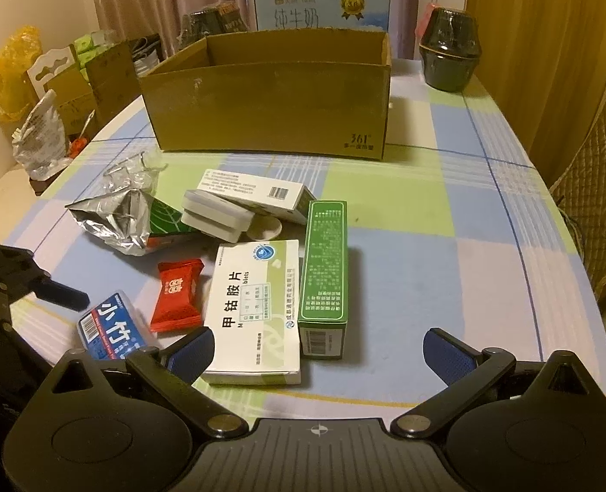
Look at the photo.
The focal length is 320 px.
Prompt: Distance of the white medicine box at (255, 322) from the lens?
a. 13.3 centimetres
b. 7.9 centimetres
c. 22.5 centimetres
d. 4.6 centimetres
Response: c

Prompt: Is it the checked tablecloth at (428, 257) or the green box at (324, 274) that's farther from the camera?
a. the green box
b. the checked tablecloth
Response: b

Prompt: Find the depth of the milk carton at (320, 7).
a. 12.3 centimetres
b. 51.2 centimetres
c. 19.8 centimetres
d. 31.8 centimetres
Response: b

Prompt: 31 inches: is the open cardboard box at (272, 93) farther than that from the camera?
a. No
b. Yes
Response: a

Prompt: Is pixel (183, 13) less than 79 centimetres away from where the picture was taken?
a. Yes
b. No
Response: b

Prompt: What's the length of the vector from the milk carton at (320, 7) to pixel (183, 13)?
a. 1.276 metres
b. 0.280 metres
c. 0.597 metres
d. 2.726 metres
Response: a

